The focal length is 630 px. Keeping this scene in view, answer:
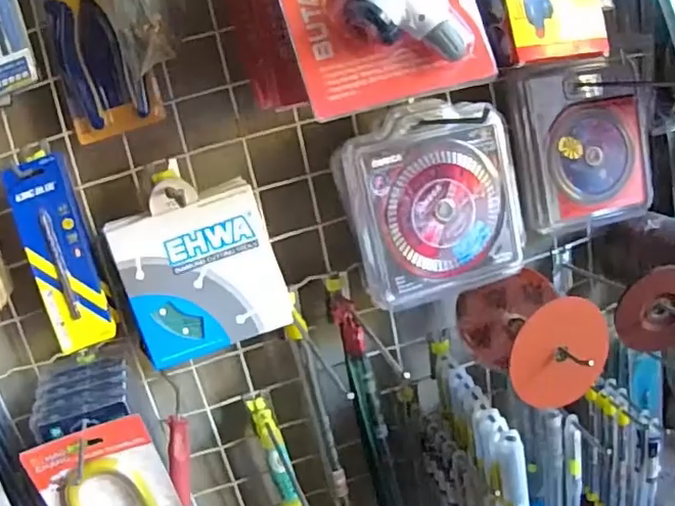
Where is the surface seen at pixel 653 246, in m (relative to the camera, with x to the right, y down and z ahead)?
(0.338, -0.012, 0.616)

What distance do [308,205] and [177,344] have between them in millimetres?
182

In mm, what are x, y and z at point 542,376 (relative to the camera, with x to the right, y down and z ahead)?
(187, 110, 545)

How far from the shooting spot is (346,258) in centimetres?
63.5

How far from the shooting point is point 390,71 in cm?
38.2

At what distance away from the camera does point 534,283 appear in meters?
0.610

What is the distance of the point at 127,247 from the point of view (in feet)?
1.702

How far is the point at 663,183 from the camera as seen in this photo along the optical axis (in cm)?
70.3

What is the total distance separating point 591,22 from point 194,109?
1.187ft

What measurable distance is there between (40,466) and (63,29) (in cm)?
36.6

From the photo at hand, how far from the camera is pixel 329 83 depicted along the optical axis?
38.3 centimetres

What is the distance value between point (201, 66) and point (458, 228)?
0.295 m

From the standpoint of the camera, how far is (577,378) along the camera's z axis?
55.6 centimetres

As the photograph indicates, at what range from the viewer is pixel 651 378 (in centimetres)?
67.8

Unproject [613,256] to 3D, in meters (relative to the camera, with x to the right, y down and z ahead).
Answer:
(0.331, 0.001, 0.708)

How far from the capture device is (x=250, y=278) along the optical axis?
1.803ft

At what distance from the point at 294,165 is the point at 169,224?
13.8 cm
